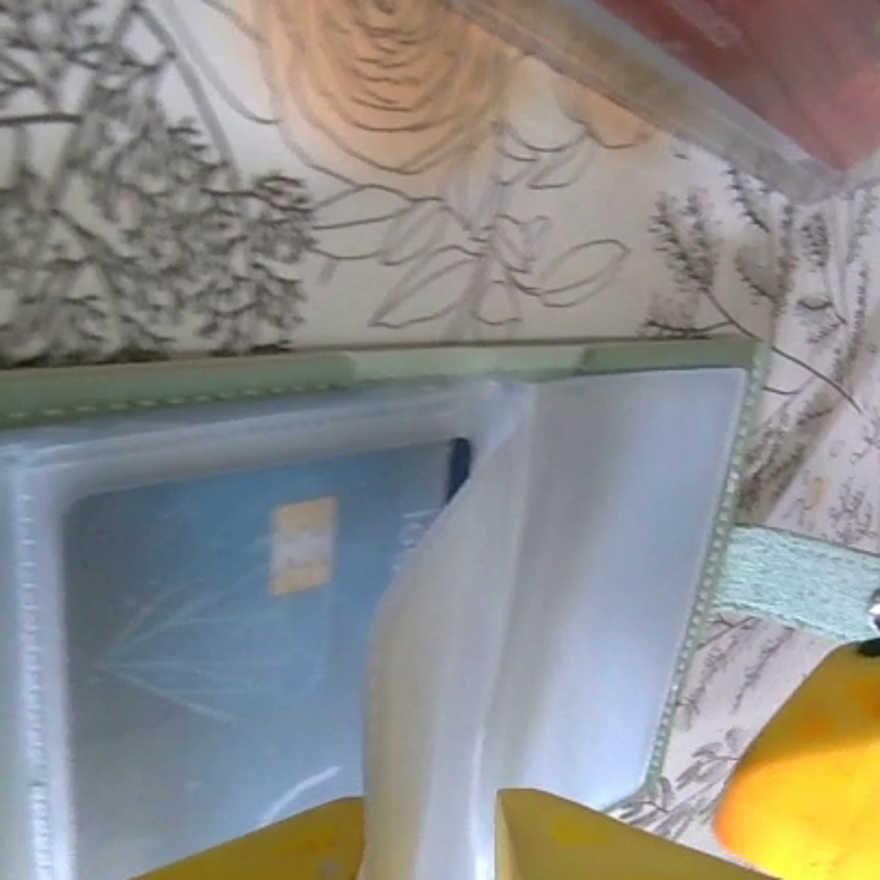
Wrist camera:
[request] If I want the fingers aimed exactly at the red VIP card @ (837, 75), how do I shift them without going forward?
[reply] The offset is 5.8 centimetres to the right and 7.7 centimetres up.
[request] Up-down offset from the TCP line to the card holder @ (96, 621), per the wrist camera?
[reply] I'd say 2.5 centimetres up.
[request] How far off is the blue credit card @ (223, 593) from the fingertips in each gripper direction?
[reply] It's 2.4 centimetres to the left, 2.3 centimetres up and 1.3 centimetres forward.
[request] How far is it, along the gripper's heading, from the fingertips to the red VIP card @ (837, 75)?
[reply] Looks like 6.9 centimetres.
